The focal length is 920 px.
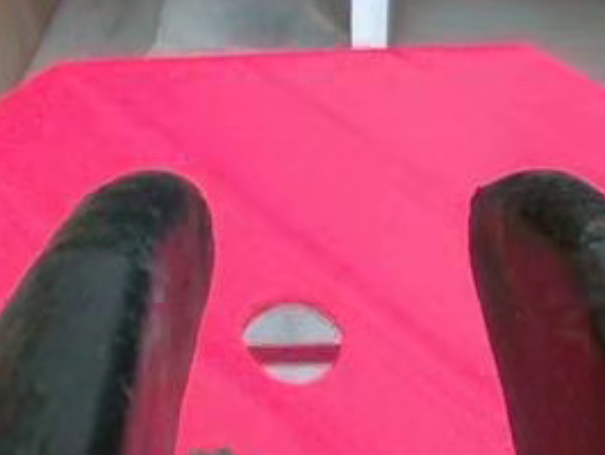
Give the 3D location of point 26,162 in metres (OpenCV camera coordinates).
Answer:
(-0.105, -0.024, 0.347)

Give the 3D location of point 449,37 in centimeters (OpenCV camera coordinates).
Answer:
(15.9, -20.7, 100.2)

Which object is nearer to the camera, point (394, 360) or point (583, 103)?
point (394, 360)

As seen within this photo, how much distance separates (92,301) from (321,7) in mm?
997

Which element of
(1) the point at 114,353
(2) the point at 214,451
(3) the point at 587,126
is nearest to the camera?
(1) the point at 114,353

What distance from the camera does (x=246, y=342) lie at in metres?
0.299

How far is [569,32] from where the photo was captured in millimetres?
1001

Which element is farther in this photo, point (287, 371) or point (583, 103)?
point (583, 103)

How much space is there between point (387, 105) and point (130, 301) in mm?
289

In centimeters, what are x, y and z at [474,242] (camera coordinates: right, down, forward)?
(2.0, 0.2, 10.6)

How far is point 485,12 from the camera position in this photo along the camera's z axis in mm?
1023

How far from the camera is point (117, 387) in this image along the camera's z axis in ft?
0.205

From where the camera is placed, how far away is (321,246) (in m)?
0.315

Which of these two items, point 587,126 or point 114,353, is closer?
point 114,353

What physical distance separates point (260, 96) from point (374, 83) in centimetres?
4.4

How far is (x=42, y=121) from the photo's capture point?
360 millimetres

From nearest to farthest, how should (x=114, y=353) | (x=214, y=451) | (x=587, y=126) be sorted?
(x=114, y=353) → (x=214, y=451) → (x=587, y=126)

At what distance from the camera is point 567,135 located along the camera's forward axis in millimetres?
337

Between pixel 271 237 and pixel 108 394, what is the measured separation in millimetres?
257

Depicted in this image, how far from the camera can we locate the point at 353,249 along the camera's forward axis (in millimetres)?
314

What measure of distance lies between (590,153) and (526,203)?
0.256m

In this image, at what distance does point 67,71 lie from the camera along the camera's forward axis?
375mm

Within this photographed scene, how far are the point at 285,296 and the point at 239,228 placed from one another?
3.2 centimetres
